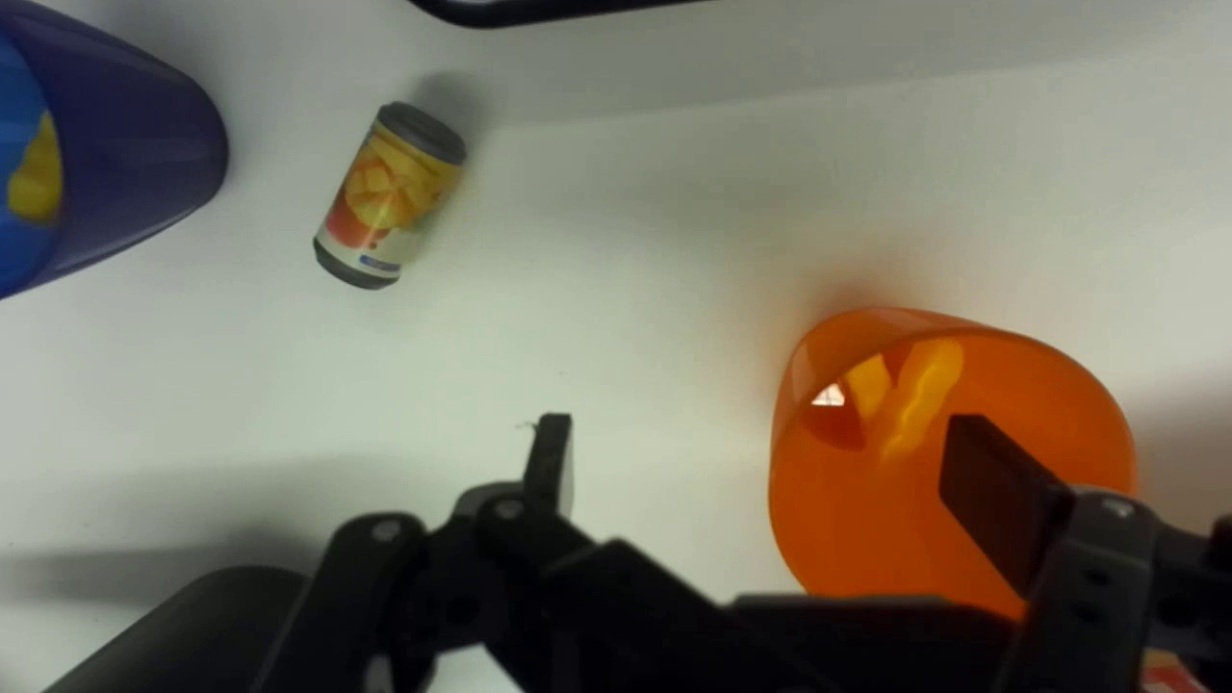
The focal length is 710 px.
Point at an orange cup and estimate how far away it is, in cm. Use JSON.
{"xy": [844, 535], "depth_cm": 21.4}
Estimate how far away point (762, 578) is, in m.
0.26
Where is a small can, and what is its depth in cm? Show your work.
Position in the image: (399, 184)
Edge pixels: (348, 282), (433, 118)
Size in the image = √((433 − 348)² + (282 − 118)²) = 185 px
Actual size ≈ 5.5 cm
Distance from the camera = focal length × actual size / size in the image = 710 × 5.5 / 185 = 21.1 cm
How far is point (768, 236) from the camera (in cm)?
22.2
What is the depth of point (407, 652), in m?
0.11
